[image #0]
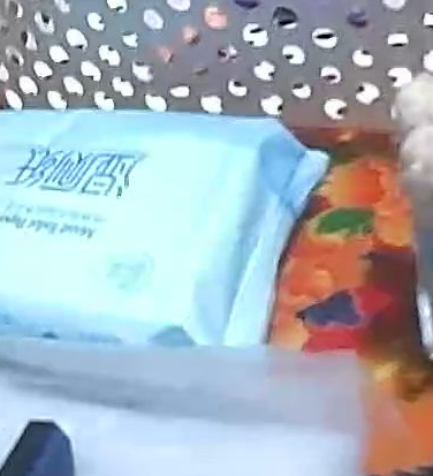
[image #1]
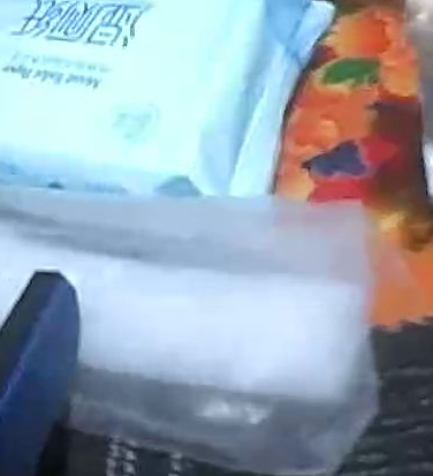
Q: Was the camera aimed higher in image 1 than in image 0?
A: no
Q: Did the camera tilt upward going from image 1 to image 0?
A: yes
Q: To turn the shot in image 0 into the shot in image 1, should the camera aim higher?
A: no
